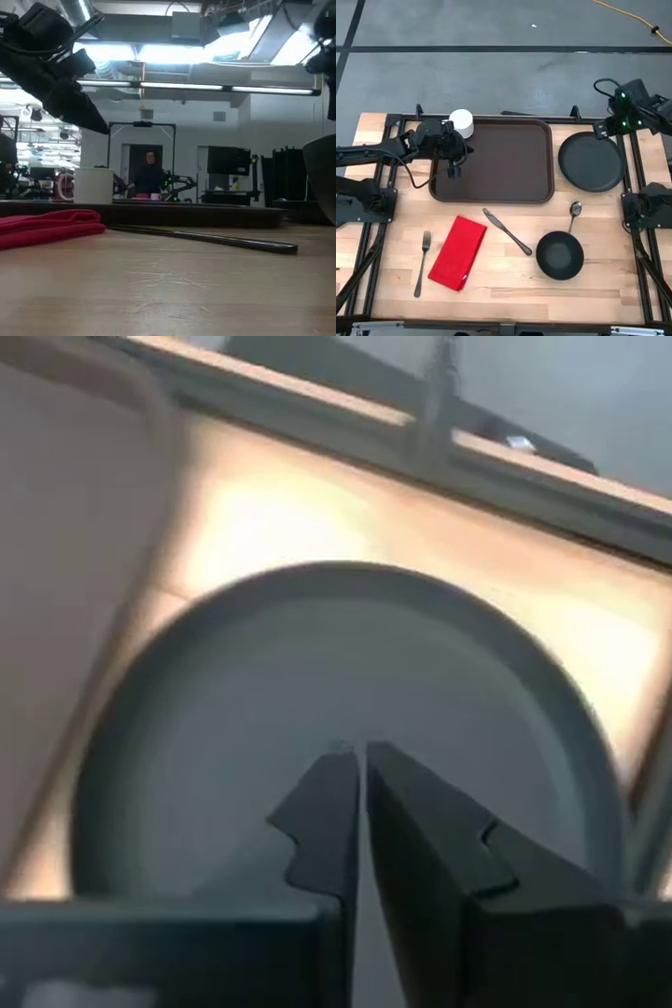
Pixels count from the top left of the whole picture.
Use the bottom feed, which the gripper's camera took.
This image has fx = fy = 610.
[request] What forward distance along the gripper's axis separates the fingertips from the round black plate located at (333, 691)? No need to be exact. Don't use digits.
[reply] eighteen centimetres
[request] aim check on the round black plate located at (333, 691), tolerance 3.3 centimetres
Reply YES or NO.
[reply] NO
